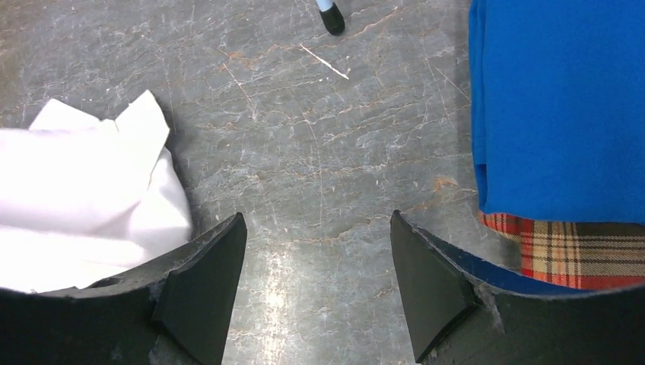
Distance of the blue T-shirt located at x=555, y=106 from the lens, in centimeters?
Roughly 18.7cm from the viewpoint.
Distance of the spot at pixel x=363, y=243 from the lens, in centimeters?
Roughly 28.3cm from the viewpoint.
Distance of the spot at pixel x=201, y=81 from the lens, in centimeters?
Roughly 36.4cm from the viewpoint.
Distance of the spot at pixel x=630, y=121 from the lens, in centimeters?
Roughly 17.7cm from the viewpoint.
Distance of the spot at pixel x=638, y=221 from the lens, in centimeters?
Roughly 17.7cm from the viewpoint.
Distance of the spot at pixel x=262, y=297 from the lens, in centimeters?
Roughly 29.4cm from the viewpoint.
